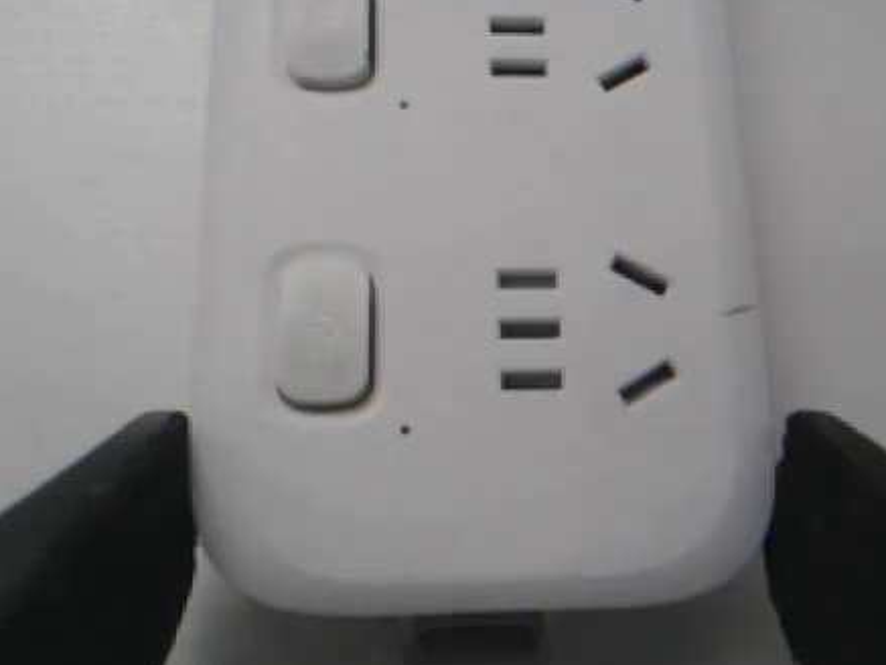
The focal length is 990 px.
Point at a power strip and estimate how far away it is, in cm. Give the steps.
Pixel: (481, 396)
Endpoints: (207, 215), (745, 215)
Size in pixels = 745 - 207 = 538 px
Physical size ~ 7.0 cm
Distance = focal length * physical size / size in pixels = 990 * 7.0 / 538 = 12.9 cm
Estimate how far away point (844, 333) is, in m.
0.16
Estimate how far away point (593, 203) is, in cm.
13.1
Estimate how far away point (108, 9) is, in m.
0.17
